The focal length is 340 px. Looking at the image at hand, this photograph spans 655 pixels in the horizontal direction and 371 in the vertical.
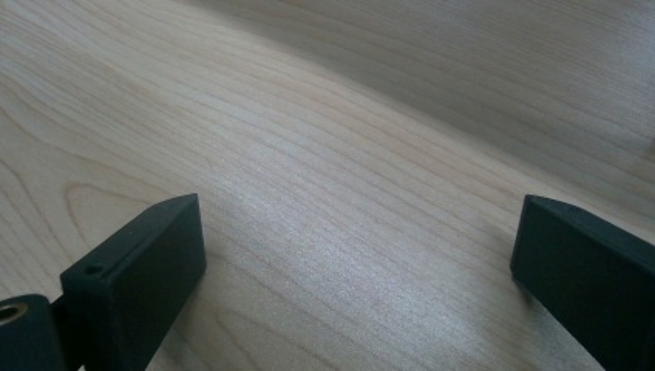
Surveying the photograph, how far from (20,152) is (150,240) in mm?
135

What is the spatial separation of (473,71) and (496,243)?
0.095 metres

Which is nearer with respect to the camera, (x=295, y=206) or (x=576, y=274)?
(x=576, y=274)

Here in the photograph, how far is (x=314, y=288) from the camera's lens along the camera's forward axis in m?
0.125

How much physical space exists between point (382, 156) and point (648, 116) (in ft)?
0.442

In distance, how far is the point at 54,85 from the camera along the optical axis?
0.563 feet

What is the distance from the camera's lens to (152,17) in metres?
0.196

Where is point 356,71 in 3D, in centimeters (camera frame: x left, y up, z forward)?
(-1.5, 5.9, 17.6)

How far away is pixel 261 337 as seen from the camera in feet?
0.382

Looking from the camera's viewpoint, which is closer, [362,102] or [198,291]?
[198,291]

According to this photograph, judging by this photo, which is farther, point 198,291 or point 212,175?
point 212,175

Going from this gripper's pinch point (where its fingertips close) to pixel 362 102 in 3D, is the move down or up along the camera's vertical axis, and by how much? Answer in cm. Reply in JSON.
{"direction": "up", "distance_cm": 4.7}

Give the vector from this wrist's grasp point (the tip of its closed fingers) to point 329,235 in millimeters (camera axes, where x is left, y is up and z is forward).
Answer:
(8, -14, 22)

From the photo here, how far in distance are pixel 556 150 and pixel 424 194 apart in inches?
2.70

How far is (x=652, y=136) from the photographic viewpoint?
6.21 inches

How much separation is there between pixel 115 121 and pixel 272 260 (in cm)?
10.5

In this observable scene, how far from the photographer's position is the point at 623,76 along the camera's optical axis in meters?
0.177

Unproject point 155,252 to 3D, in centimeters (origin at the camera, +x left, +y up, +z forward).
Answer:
(3.6, -1.4, 7.0)

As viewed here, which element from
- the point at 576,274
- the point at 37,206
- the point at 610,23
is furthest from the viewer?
the point at 610,23

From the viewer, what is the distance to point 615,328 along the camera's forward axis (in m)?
0.069

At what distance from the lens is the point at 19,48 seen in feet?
0.605

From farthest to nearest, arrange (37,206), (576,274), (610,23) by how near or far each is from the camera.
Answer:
1. (610,23)
2. (37,206)
3. (576,274)

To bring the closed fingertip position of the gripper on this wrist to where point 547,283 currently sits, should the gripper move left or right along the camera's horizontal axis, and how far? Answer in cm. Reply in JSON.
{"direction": "right", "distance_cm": 4.8}

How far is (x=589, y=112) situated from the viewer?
16.5 centimetres

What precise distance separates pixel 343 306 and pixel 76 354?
0.081 metres

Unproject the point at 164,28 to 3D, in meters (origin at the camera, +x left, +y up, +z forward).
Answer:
(0.094, 0.091, 0.193)

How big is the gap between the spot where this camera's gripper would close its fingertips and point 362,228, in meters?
0.026
